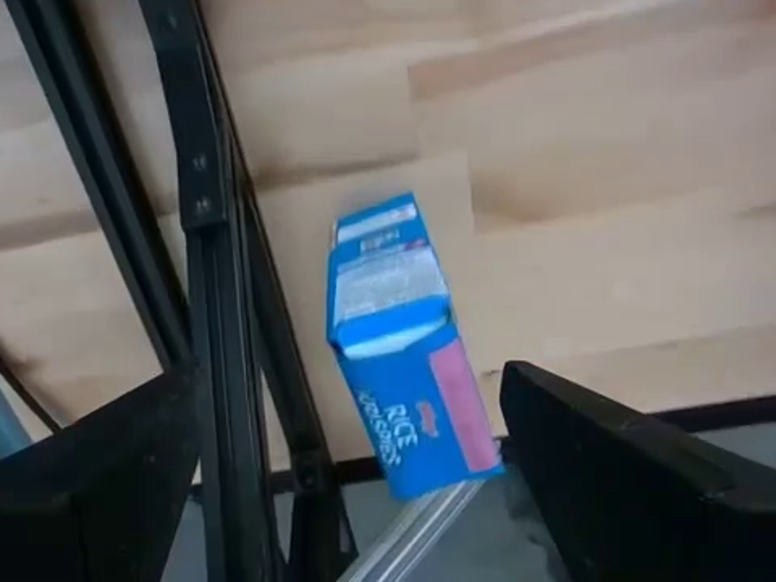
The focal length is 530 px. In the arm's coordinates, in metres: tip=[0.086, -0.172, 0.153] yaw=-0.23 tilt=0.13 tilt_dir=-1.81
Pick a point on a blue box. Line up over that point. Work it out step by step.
Blue box: at (392, 325)
Spot straight below the gripper: (335, 174)
Offset right in the picture ≈ 0.013 m
Offset up in the picture ≈ -0.016 m
Picture right, in the arm's axes = (cos(yaw), sin(yaw)) = (cos(-0.23), sin(-0.23)) = (0.974, -0.228)
Picture up, in the arm's axes = (-sin(yaw), cos(yaw)) = (0.228, 0.974)
Move = offset right · picture right + offset up · picture up = 0.013 · (0.974, -0.228) + (-0.016) · (0.228, 0.974) = (0.009, -0.019) m
Target = tip + move = (0.086, -0.172) + (0.009, -0.019) = (0.095, -0.191) m
Distance to move = √(0.009² + (-0.019)²) = 0.021 m
Already lined up (within 0.02 m)? 0.021 ≥ 0.02, so no
